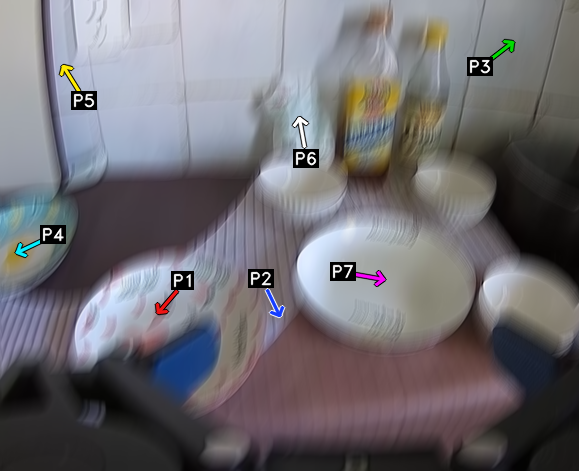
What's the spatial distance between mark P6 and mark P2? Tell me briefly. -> Close to 31.2 cm.
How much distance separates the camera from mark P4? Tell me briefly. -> 52.3 cm, roughly.
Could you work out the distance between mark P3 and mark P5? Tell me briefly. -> Approximately 71.6 cm.
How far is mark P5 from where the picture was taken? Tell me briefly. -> It's 57.3 cm away.
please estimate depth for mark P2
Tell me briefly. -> 46.5 cm.
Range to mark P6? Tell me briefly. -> Depth: 63.5 cm.
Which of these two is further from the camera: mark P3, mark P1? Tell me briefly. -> Looks like mark P3.
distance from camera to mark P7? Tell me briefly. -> The camera is 50.1 cm from mark P7.
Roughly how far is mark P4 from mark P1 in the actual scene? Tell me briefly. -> ~25.6 cm
